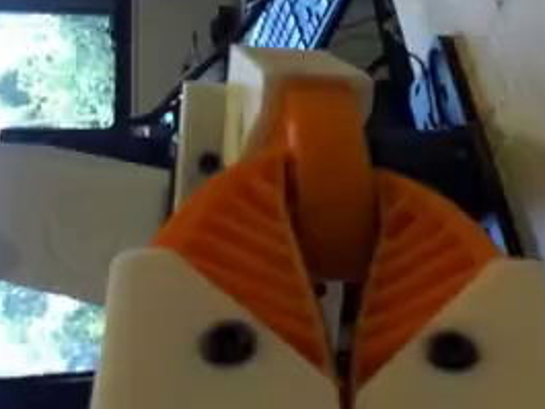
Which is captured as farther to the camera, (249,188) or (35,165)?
(35,165)

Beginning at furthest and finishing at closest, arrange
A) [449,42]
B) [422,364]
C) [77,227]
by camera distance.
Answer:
[449,42] > [77,227] > [422,364]

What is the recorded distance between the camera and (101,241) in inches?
11.86

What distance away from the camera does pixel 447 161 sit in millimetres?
450

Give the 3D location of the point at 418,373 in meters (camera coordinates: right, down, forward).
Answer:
(0.026, 0.030, 0.134)

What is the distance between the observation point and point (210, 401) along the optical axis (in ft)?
0.449

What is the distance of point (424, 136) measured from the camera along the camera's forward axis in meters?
0.461

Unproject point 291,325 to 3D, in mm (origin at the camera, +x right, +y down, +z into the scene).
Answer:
(4, 25, 156)

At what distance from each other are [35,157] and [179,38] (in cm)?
311.2

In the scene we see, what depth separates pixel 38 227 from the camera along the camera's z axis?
0.310m

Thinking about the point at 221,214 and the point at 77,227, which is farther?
the point at 77,227

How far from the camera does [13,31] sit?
11.659ft

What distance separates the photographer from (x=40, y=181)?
308mm

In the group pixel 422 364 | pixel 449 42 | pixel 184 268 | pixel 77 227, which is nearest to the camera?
pixel 422 364

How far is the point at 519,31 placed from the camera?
1.322 feet

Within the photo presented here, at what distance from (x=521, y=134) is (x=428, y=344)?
29.6 centimetres

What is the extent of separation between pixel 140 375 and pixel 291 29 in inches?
31.19

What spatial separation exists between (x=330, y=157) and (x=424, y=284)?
0.045 meters

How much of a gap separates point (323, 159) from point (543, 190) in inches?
9.34

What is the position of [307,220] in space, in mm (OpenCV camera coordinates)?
(9, 4, 181)

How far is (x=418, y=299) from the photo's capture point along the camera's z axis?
153mm

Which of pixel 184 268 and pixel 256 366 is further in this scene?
pixel 184 268
